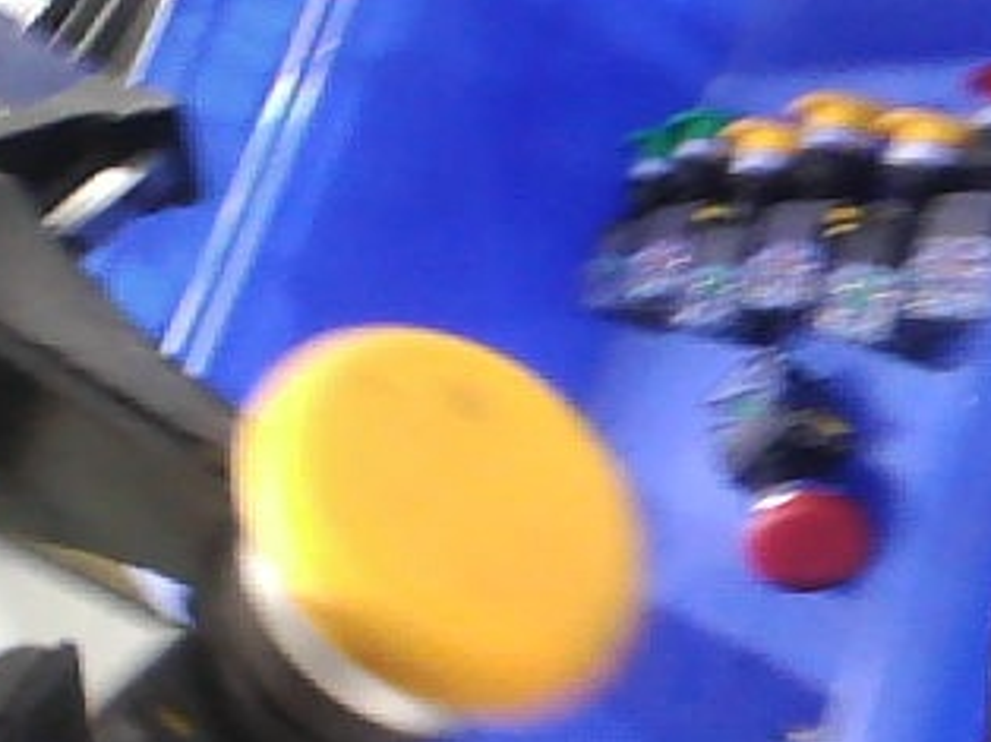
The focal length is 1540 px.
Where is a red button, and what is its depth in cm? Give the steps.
Pixel: (812, 541)
Opposite edges: (746, 538), (875, 538)
Size in the image = 875 - 746 = 129 px
Real size ≈ 3.6 cm
Distance = focal length * real size / size in the image = 1540 * 3.6 / 129 = 43.0 cm
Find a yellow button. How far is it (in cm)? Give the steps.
Pixel: (440, 516)
Opposite edges: (286, 360), (605, 680)
Size in the image = sqrt((605 - 286)^2 + (680 - 360)^2) = 452 px
Real size ≈ 4.1 cm
Distance = focal length * real size / size in the image = 1540 * 4.1 / 452 = 14.0 cm
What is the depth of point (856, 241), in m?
0.460
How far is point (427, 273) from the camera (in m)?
0.600
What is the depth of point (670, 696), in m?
0.489
